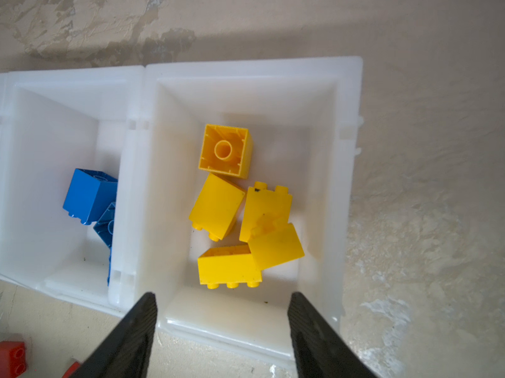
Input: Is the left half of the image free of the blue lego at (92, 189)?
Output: No.
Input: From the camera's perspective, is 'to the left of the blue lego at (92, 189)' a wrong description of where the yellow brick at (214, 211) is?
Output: Yes.
